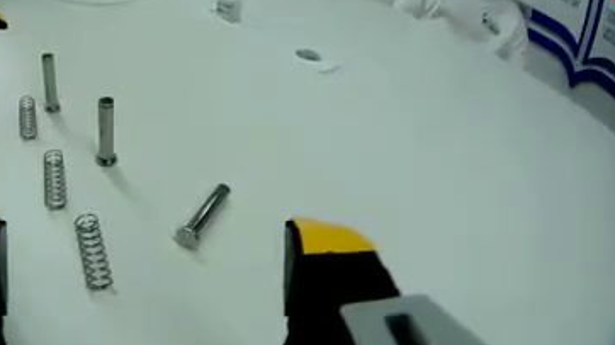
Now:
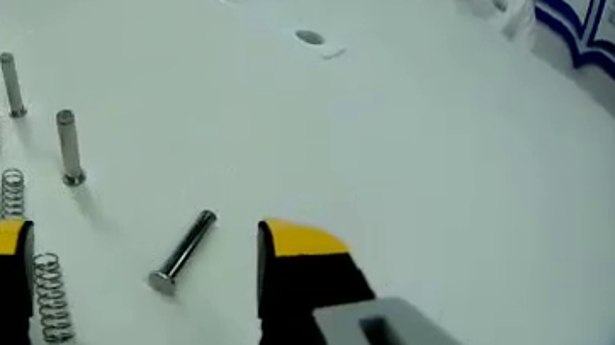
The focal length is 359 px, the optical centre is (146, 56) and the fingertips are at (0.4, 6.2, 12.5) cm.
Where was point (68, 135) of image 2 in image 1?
[107, 119]
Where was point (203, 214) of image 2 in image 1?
[219, 187]
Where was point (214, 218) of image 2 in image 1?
[228, 191]
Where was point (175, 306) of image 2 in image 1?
[198, 259]
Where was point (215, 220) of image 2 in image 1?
[229, 193]
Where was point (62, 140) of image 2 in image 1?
[100, 124]
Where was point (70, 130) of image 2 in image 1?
[109, 115]
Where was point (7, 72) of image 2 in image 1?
[47, 70]
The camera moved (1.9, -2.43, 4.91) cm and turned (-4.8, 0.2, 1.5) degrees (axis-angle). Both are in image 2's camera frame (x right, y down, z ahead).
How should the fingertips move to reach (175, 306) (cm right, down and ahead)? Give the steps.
Same point in image 1: (198, 259)
Lens distortion: too large to triangulate
Depth: about 15.8 cm
Right of the camera: about 1.5 cm
Down from the camera: about 13.4 cm
Offset = (right, down, depth) - fingertips = (1.5, 13.4, 15.8) - (0.4, 6.2, 12.5) = (1.1, 7.2, 3.3) cm
Between the fingers? no
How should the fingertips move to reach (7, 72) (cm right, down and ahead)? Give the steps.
Same point in image 1: (47, 70)
Lens distortion: too large to triangulate
Depth: about 27.0 cm
Right of the camera: about -11.1 cm
Down from the camera: about 1.2 cm
Offset = (right, down, depth) - fingertips = (-11.1, 1.2, 27.0) - (0.4, 6.2, 12.5) = (-11.5, -5.0, 14.5) cm
Between the fingers? no
